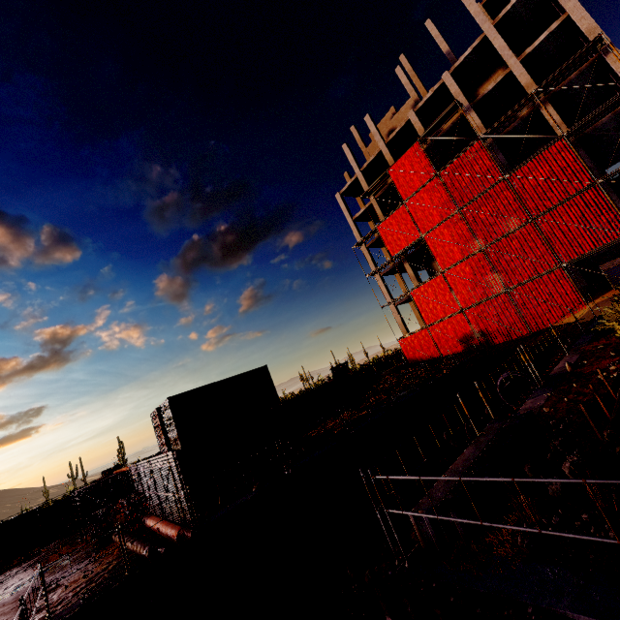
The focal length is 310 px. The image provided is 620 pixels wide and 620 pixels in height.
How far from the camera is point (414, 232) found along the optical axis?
30.8 m

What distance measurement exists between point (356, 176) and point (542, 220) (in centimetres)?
2032

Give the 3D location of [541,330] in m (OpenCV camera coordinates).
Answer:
(17.63, 1.59, 23.66)

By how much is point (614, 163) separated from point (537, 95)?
17.0 metres

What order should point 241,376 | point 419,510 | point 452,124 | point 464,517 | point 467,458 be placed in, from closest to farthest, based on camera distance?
1. point 464,517
2. point 419,510
3. point 467,458
4. point 241,376
5. point 452,124

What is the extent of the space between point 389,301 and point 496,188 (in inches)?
556

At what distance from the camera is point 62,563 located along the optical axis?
14016 millimetres

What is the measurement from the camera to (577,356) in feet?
39.1

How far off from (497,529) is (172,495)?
10.6 metres

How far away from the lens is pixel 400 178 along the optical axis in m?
30.9

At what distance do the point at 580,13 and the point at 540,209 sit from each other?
1282 centimetres

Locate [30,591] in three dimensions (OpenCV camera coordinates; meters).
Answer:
(-10.49, 10.56, 11.63)

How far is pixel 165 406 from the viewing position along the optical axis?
16781 millimetres

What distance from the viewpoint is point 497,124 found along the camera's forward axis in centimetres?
2453

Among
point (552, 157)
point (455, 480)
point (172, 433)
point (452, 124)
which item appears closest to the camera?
point (455, 480)

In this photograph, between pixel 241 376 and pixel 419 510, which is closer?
pixel 419 510

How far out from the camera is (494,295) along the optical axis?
26219 mm

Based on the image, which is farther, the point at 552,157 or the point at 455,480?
the point at 552,157

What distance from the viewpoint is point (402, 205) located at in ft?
102

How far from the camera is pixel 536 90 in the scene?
2211 centimetres

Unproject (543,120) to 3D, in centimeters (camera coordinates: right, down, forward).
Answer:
(1978, -1601, 2620)

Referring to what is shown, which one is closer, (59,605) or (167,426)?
(59,605)

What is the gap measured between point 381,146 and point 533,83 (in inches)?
548
